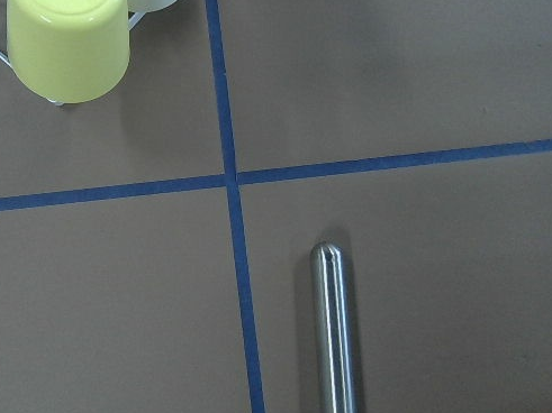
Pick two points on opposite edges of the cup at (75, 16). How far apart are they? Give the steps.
Actual span ≈ 6.1 cm
Edge pixels: (7, 16), (126, 16)
Apparent span = 126 − 7 = 119 px
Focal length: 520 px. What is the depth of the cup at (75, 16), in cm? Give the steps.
Distance from the camera = focal length × actual span ÷ apparent span = 520 × 6.1 ÷ 119 = 26.7 cm
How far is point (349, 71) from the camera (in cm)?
41.4
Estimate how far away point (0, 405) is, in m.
0.389
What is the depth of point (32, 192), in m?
0.404
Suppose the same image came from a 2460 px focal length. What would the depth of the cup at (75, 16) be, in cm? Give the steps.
Distance from the camera = focal length × actual span ÷ apparent span = 2460 × 6.1 ÷ 119 = 126.1 cm
